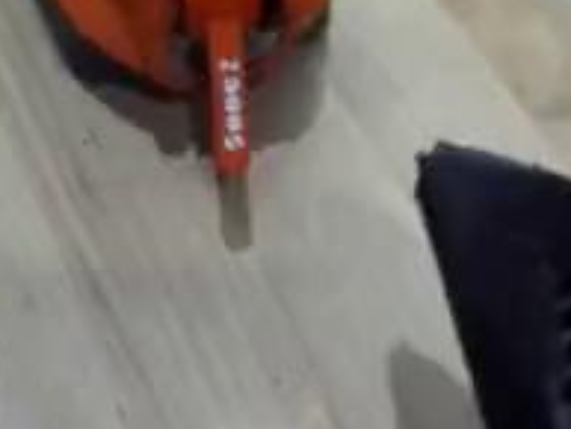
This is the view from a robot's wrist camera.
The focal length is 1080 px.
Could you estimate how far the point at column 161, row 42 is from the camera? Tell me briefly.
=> The point at column 161, row 42 sits about 26.0 centimeters away.
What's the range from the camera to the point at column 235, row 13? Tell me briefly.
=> I'd say 24.9 centimeters.
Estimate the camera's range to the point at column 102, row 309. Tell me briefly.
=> Somewhere near 26.9 centimeters.
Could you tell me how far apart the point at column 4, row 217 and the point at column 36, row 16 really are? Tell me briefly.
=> Around 6.6 centimeters, point to point.
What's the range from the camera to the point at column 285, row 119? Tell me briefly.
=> That's 30.2 centimeters.
